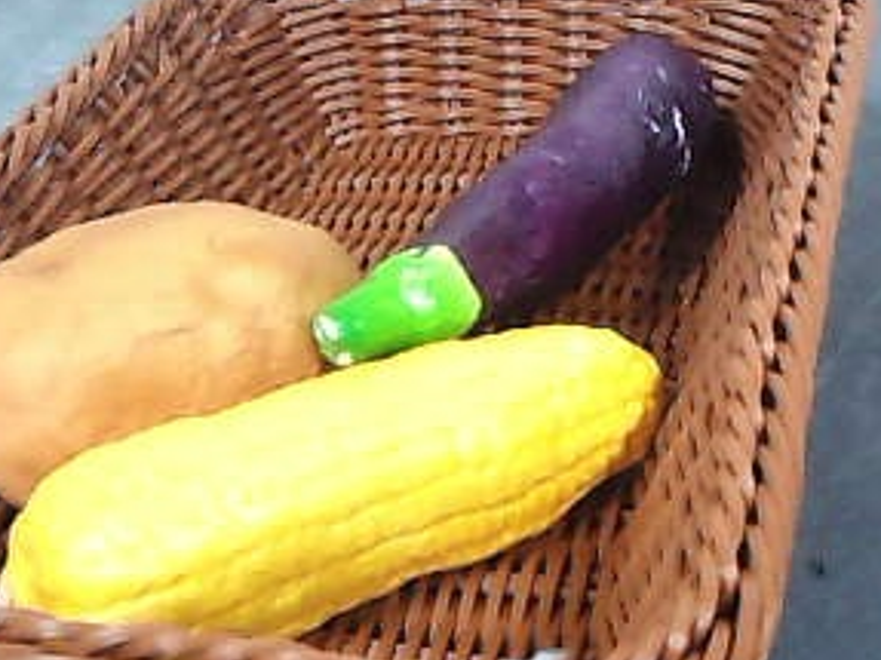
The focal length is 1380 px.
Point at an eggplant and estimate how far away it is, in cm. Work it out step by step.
Position in the image: (624, 136)
Edges: (483, 178), (576, 280)
Size in pixels = √((576 − 483)² + (280 − 178)²) = 138 px
Physical size ≈ 3.0 cm
Depth = focal length × physical size ÷ size in pixels = 1380 × 3.0 ÷ 138 = 30.0 cm
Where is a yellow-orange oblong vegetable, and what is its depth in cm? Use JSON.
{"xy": [262, 514], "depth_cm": 23.6}
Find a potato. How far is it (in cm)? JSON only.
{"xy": [133, 320], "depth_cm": 25.4}
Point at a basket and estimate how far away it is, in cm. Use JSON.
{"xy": [329, 75], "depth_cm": 41.4}
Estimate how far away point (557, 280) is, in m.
0.301
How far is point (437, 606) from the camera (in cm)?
27.1
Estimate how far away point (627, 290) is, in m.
0.355
